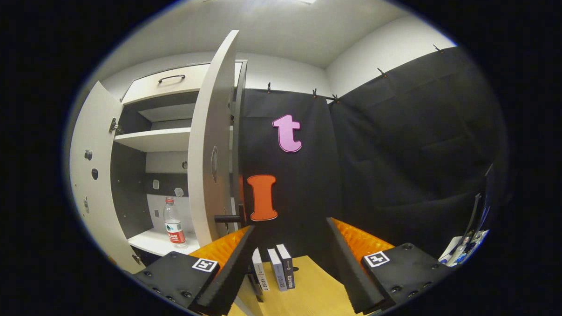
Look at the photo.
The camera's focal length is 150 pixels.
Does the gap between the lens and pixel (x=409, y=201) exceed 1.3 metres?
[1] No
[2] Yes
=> [1]
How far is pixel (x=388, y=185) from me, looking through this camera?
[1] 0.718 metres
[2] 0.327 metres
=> [1]
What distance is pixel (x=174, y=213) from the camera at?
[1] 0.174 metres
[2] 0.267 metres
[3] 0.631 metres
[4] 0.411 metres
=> [4]
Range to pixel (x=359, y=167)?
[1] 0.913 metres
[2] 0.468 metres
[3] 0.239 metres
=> [1]
